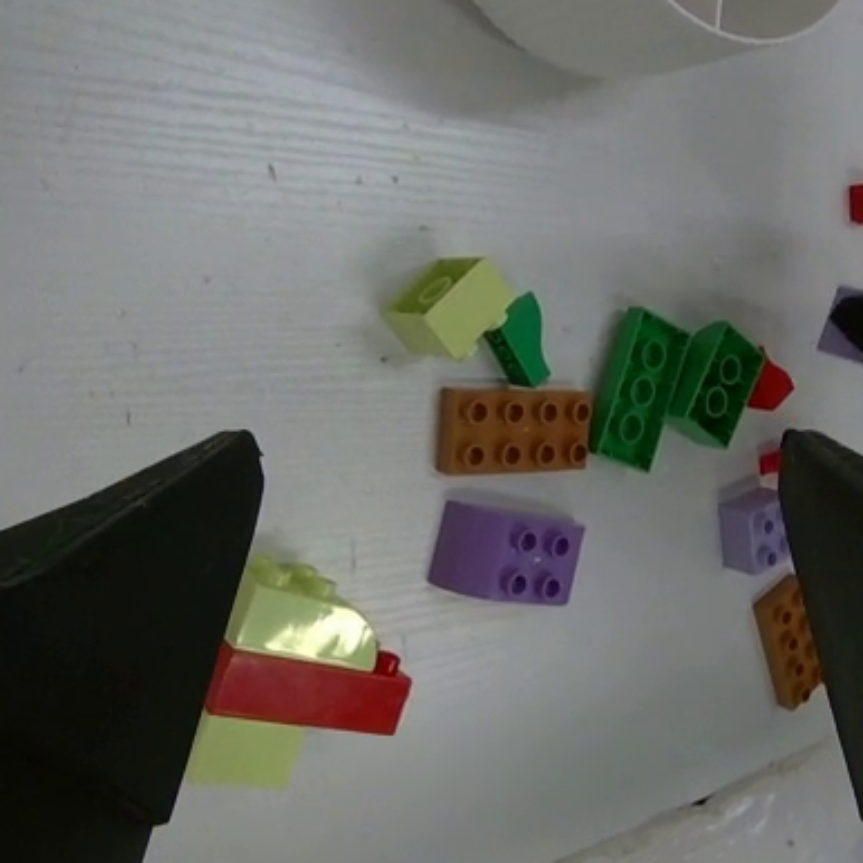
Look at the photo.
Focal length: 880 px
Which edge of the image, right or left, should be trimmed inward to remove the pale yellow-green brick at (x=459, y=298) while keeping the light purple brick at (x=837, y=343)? Left.
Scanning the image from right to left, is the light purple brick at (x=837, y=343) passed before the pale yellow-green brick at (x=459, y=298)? Yes.
